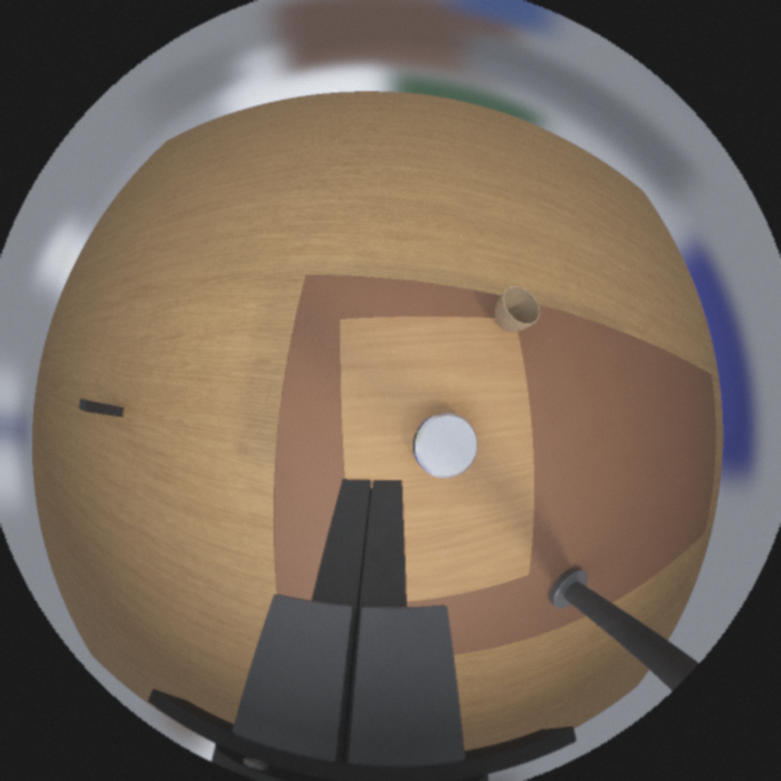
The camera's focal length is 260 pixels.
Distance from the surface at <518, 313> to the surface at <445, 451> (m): 0.266
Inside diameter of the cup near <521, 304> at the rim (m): 0.063
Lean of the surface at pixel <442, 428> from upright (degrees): 90
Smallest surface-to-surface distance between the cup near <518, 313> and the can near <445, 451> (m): 0.160
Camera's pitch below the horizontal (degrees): 80
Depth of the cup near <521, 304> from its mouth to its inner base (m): 0.050
